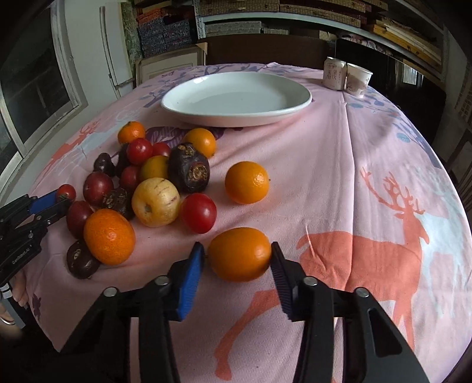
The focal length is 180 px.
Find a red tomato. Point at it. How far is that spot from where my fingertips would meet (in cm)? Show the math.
Where the fingertips would meet: at (238, 250), depth ~ 12.9 cm
Red tomato: at (198, 212), depth ~ 12.9 cm
Ahead = object depth - fingertip depth = 12.9 - 12.9 = 0.0 cm
Right of the fingertips ~ -2.9 cm
Down from the fingertips ~ -2.8 cm
Total distance = sqrt(ahead**2 + right**2 + down**2) = sqrt(0.0**2 + (-2.9)**2 + (-2.8)**2) = 4.0 cm
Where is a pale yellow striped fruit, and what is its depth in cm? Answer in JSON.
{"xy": [155, 202], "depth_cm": 12.7}
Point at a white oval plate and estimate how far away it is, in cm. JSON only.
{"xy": [236, 100], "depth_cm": 29.3}
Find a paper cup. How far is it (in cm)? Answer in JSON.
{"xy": [358, 78], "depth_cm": 30.2}
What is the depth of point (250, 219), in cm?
14.6
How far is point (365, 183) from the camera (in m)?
0.16
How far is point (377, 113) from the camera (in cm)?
27.2
